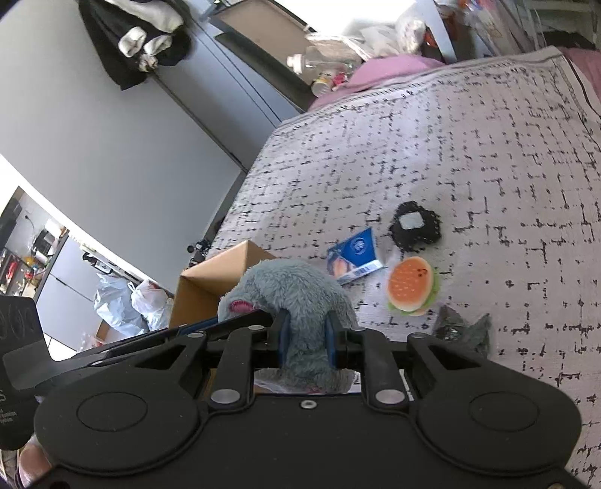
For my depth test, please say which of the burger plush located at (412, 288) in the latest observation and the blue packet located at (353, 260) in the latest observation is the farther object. Between the burger plush located at (412, 288) in the latest observation and the blue packet located at (353, 260) in the latest observation, the one lying at greater depth is the blue packet.
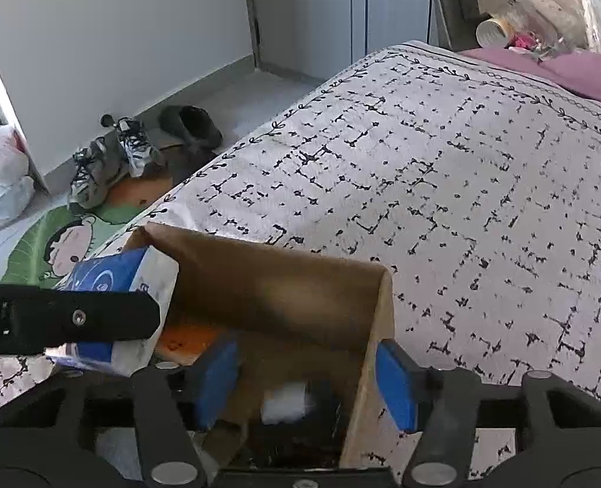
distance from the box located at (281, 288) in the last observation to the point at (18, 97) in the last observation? Going straight from the box located at (281, 288) in the last observation to the point at (18, 97) in the last observation covers 116.3 cm.
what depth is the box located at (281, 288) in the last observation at From the lens, the box located at (281, 288) in the last observation is about 25.8 cm away.
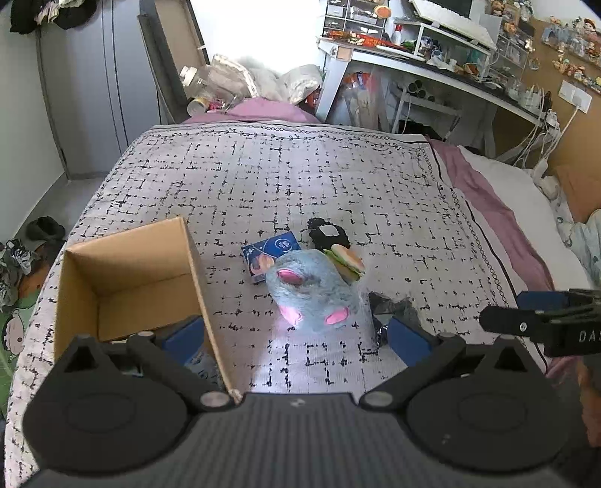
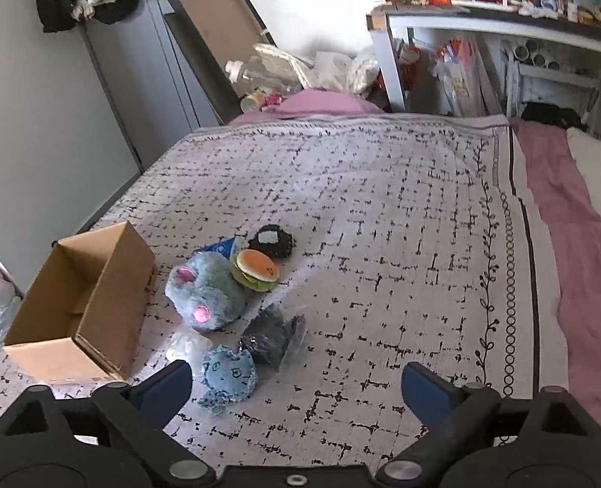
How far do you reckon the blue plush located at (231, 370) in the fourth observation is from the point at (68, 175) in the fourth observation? The blue plush located at (231, 370) in the fourth observation and the point at (68, 175) in the fourth observation sit about 159.6 cm from each other.
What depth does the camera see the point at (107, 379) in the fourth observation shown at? The point at (107, 379) in the fourth observation shown appears at a camera distance of 37.6 cm.
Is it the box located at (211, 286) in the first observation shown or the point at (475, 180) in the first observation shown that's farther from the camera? In terms of distance to the camera, between the box located at (211, 286) in the first observation shown and the point at (475, 180) in the first observation shown the larger belongs to the box located at (211, 286) in the first observation shown.
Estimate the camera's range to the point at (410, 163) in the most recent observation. The point at (410, 163) in the most recent observation sits 56.9 cm from the camera.
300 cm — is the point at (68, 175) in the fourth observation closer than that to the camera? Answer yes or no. yes
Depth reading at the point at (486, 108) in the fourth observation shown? Looking through the camera, the point at (486, 108) in the fourth observation shown is about 91.9 cm away.
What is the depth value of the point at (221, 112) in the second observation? The camera sees the point at (221, 112) in the second observation at a depth of 144.6 cm.
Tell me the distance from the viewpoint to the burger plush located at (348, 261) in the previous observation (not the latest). The burger plush located at (348, 261) in the previous observation (not the latest) sits 31.6 cm from the camera.
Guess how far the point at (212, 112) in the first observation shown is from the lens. The estimated depth of the point at (212, 112) in the first observation shown from the camera is 145.2 cm.
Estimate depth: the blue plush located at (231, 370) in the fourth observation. Seen from the camera, the blue plush located at (231, 370) in the fourth observation lies at a depth of 32.9 cm.
